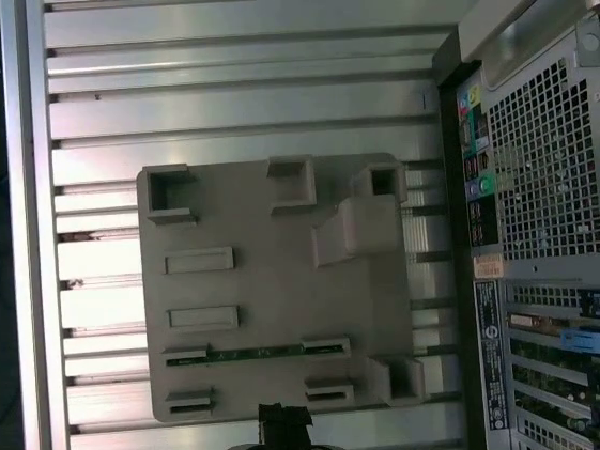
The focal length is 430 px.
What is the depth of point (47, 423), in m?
0.35
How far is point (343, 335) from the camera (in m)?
0.34
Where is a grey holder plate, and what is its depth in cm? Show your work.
Location: (258, 277)
Edge pixels: (144, 296), (408, 277)
Apparent size = sqrt((408 - 144)^2 + (296 - 277)^2) = 265 px
Actual size: about 21.6 cm
Distance from the camera = focal length * actual size / apparent size = 430 * 21.6 / 265 = 35.0 cm
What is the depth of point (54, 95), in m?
0.36
